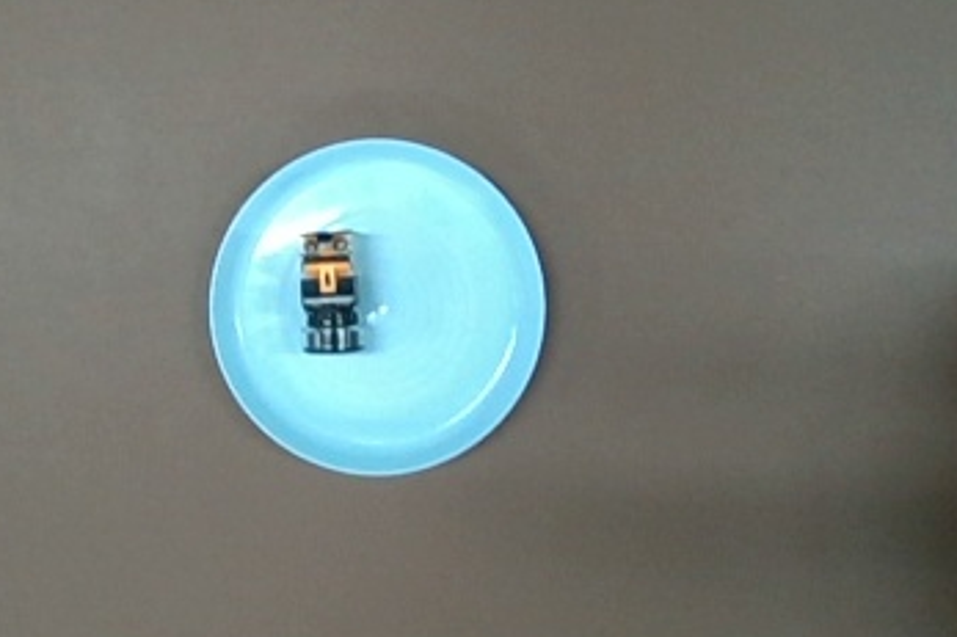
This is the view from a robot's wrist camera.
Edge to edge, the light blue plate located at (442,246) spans 0.185m.
